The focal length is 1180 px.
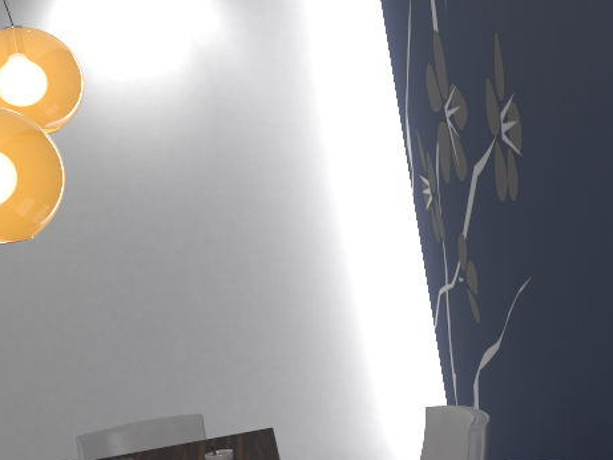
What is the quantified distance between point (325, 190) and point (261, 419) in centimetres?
132

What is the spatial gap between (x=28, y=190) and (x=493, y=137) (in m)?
2.14

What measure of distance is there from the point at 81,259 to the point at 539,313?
3220 millimetres

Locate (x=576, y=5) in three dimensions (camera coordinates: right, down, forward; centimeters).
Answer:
(71, -59, 310)

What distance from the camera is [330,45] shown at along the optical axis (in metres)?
6.61

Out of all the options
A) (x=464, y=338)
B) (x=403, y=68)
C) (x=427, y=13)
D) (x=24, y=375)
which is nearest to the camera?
(x=427, y=13)

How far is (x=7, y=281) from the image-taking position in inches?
255

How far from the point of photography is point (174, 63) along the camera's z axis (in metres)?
6.56

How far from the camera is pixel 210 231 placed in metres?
6.56

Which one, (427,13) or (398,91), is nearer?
(427,13)

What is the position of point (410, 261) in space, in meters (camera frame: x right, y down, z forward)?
(0.59, 0.18, 6.63)

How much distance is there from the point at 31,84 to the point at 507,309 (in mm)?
2050

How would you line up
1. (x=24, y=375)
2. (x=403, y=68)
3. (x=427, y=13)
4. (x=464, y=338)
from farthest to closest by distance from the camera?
(x=24, y=375), (x=403, y=68), (x=464, y=338), (x=427, y=13)

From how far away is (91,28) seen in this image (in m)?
6.53

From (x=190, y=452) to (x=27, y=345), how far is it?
283cm

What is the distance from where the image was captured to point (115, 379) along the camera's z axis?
21.4 ft

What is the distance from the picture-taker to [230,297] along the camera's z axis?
21.5ft

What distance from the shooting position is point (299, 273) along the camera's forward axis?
21.6 ft

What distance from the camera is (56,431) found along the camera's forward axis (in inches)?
256

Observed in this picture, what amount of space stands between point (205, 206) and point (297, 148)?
1.98 feet

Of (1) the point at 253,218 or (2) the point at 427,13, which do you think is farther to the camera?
(1) the point at 253,218

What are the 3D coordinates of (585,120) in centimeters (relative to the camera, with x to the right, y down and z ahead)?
(76, -30, 318)
